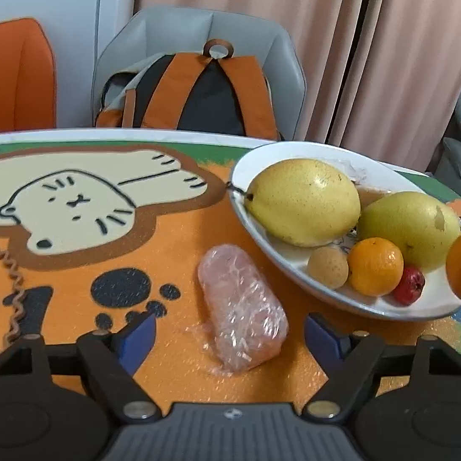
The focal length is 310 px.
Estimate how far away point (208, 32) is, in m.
0.63
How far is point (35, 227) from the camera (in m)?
0.20
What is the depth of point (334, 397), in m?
0.06
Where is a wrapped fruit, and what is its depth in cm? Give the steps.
Location: (241, 306)
Edges: (208, 313), (277, 298)
Span in the image = √((277 − 208)² + (313 − 298)²) = 71 px
True span ≈ 3.7 cm
Depth = focal length × true span ÷ span in the image = 310 × 3.7 ÷ 71 = 16.2 cm
